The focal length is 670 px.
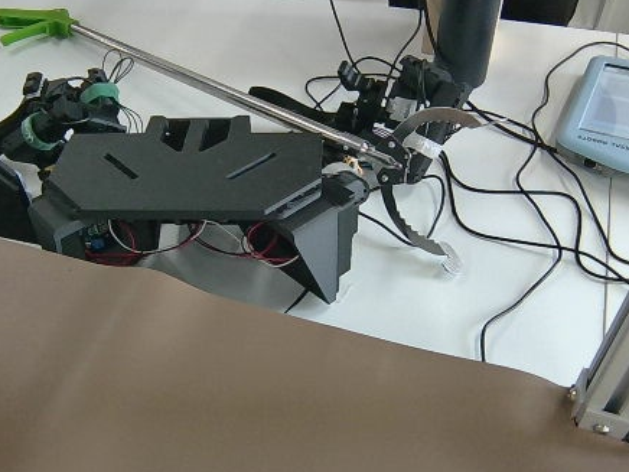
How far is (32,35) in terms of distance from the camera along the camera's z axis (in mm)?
998

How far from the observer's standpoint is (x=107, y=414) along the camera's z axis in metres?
0.444

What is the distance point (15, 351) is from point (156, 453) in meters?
0.144

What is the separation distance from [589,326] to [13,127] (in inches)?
25.69

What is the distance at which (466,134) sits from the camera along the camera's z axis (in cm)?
82.9

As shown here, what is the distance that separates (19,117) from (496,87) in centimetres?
60.1

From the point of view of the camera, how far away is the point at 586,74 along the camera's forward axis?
860 millimetres

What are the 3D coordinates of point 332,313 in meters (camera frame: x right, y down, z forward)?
(0.017, 0.074, 0.636)

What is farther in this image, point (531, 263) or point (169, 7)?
point (169, 7)

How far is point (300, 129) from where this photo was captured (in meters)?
0.740

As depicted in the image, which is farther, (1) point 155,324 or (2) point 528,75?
(2) point 528,75

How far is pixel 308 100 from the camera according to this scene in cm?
88.7

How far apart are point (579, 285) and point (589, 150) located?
176mm

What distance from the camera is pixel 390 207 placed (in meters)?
0.687

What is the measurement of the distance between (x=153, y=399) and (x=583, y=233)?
1.563ft

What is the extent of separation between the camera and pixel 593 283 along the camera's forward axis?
0.658m

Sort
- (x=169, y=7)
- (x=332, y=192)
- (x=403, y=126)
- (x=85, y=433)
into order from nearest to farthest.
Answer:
(x=85, y=433) → (x=332, y=192) → (x=403, y=126) → (x=169, y=7)

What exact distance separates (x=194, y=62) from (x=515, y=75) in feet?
1.463

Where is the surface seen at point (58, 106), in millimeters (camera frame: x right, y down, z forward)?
(-266, -135, 679)

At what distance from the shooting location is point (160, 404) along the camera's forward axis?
1.474 ft

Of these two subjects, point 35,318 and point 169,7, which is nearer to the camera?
point 35,318

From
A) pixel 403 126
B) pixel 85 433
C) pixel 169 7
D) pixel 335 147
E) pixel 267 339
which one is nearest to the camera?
pixel 85 433

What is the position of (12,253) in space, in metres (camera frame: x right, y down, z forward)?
(-0.256, 0.015, 0.549)
